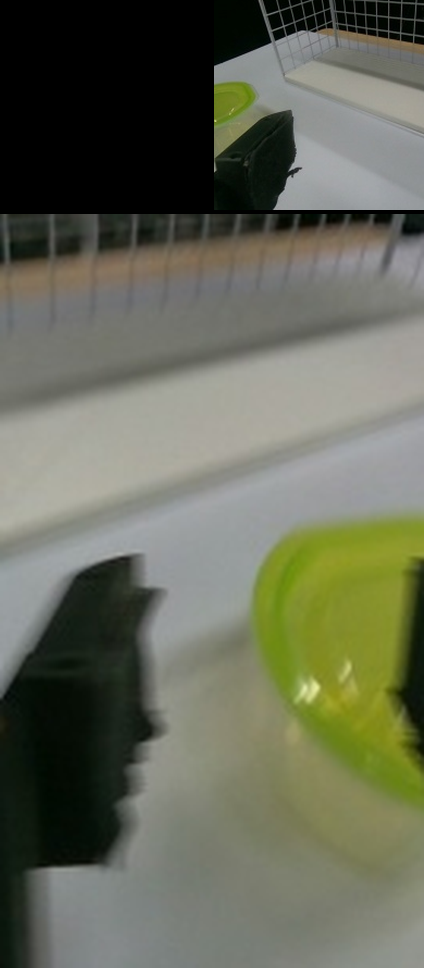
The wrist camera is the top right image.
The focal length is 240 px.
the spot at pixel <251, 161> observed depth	2.7 inches
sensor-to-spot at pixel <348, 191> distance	9.5 inches
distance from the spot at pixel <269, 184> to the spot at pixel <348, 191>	7.2 inches
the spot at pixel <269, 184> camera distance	3.1 inches
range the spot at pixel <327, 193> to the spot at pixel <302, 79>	9.4 inches
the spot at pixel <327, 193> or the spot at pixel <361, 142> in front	The spot at pixel <327, 193>
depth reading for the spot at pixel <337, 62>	18.6 inches
